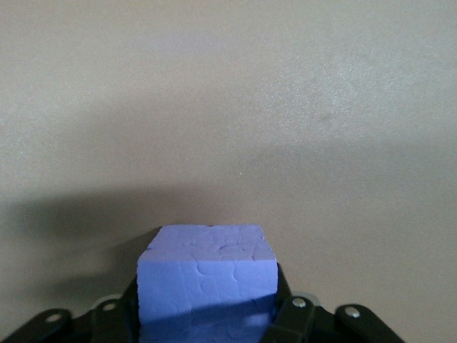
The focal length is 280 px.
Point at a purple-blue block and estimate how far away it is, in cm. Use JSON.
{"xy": [207, 279], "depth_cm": 11.7}
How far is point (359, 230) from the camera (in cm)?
18.1
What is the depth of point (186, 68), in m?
0.168
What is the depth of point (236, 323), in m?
0.118
